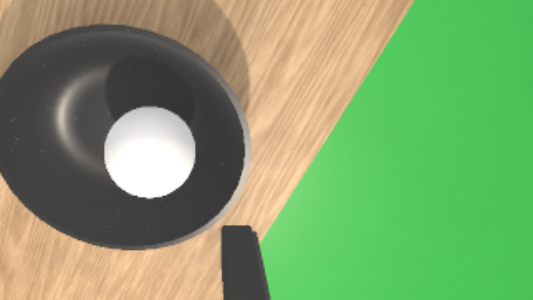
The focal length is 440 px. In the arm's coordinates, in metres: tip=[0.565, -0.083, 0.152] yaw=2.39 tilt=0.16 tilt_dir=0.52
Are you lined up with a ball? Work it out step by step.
Ball: pixel (149, 151)
Where the gripper would land: (143, 129)
Offset right in the picture: about 0.003 m
Offset up in the picture: about -0.007 m
Picture right, in the arm's axes = (cos(yaw), sin(yaw)) = (cos(2.39), sin(2.39)) = (-0.731, 0.683)
Picture up, in the arm's axes = (-sin(yaw), cos(yaw)) = (-0.683, -0.731)
Move = offset right * picture right + offset up * picture up = 0.003 * (-0.731, 0.683) + (-0.007) * (-0.683, -0.731) = (0.003, 0.007) m
New position = tip + move = (0.565, -0.083) + (0.003, 0.007) = (0.568, -0.076) m
Distance to move = sqrt(0.003^2 + 0.007^2) = 0.008 m
Lined up (within 0.02 m)? 0.008 < 0.02, so yes
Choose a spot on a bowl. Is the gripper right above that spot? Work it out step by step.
Bowl: pixel (76, 115)
Where the gripper would land: (143, 129)
Offset right in the picture: about -0.041 m
Offset up in the picture: about -0.011 m, ignoring height (the point only appears above the landing spot because of the viewpoint)
Picture right, in the arm's axes = (cos(yaw), sin(yaw)) = (cos(2.39), sin(2.39)) = (-0.731, 0.683)
Picture up, in the arm's axes = (-sin(yaw), cos(yaw)) = (-0.683, -0.731)
Move = offset right * picture right + offset up * picture up = -0.041 * (-0.731, 0.683) + (-0.011) * (-0.683, -0.731) = (0.037, -0.020) m
New position = tip + move = (0.565, -0.083) + (0.037, -0.020) = (0.602, -0.103) m
Distance to move = sqrt(0.037^2 + (-0.020)^2) = 0.042 m
Lined up (within 0.02 m)? 0.042 >= 0.02, so no
